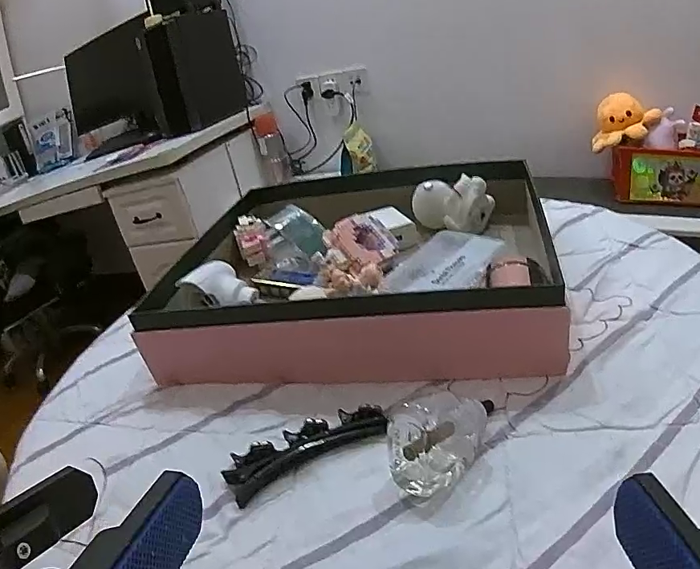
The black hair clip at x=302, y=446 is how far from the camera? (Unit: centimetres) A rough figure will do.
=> Roughly 25 centimetres.
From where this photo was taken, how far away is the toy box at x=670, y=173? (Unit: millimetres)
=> 1071 millimetres from the camera.
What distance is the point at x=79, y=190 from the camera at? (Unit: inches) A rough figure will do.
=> It's about 55 inches away.
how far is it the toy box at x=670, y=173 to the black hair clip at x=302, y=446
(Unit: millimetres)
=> ~1243 millimetres
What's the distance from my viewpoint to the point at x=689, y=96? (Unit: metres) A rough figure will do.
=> Roughly 1.12 metres.
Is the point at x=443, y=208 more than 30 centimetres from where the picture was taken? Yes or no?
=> Yes
